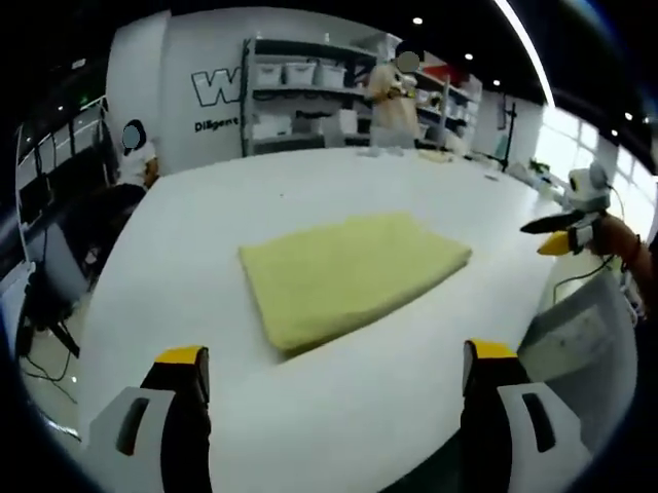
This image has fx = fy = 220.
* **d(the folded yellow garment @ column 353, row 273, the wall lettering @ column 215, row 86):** 2.70 m
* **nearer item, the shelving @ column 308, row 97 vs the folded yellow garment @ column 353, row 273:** The folded yellow garment
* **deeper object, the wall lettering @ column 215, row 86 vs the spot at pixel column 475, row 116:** The spot at pixel column 475, row 116
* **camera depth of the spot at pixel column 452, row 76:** 3.09 m
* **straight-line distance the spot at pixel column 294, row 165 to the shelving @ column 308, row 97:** 2.26 m
